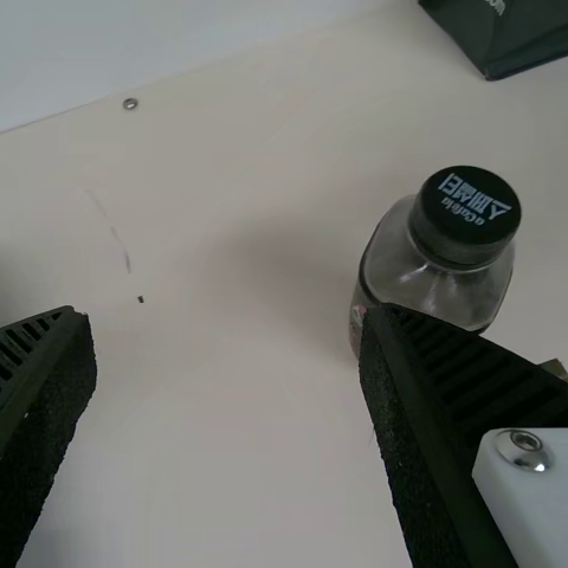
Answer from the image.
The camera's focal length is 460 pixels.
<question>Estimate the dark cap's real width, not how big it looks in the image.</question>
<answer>3.8 cm</answer>
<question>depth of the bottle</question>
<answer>18.4 cm</answer>
